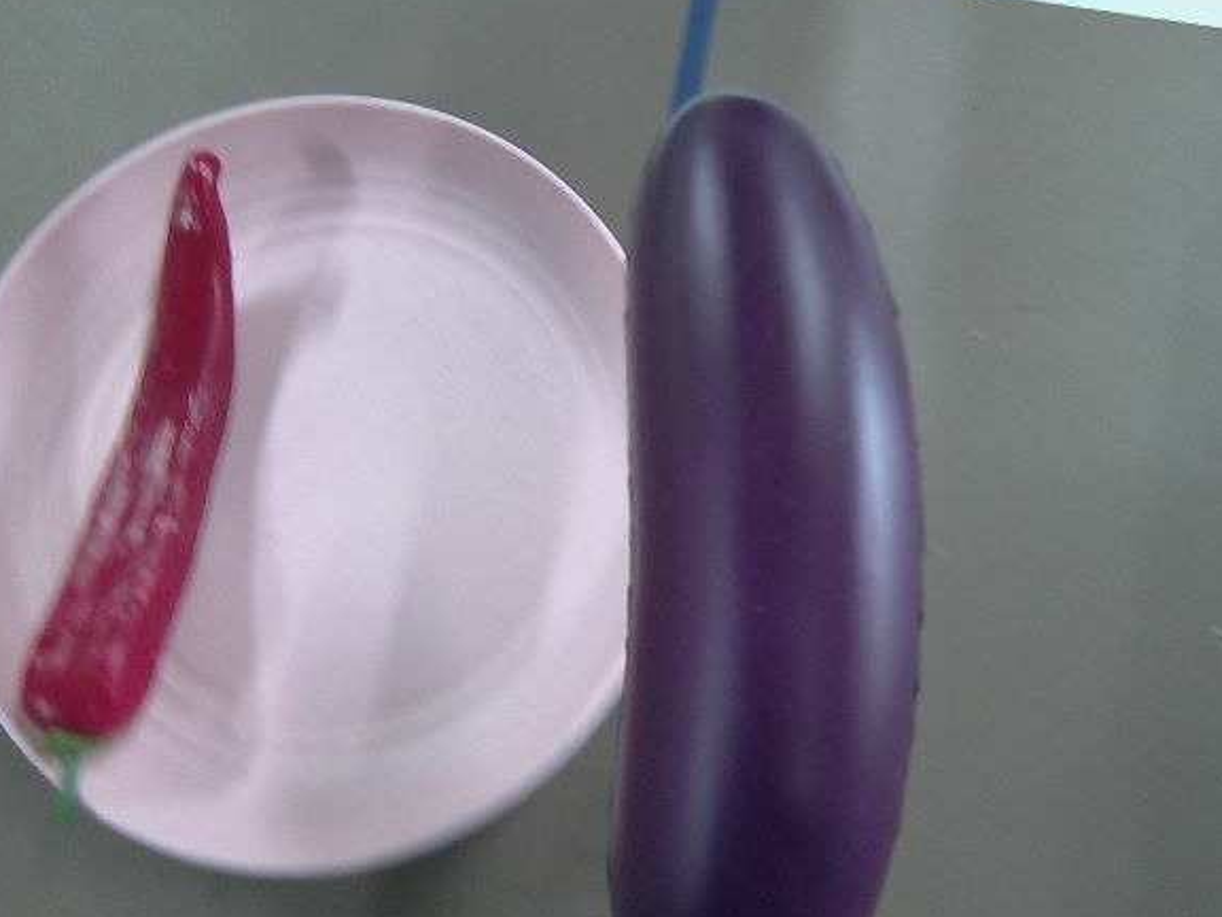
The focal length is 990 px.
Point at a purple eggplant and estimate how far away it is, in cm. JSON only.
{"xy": [766, 731], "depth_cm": 8.3}
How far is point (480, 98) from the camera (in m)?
0.30
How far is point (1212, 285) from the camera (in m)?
0.28
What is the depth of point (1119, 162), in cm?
28.9
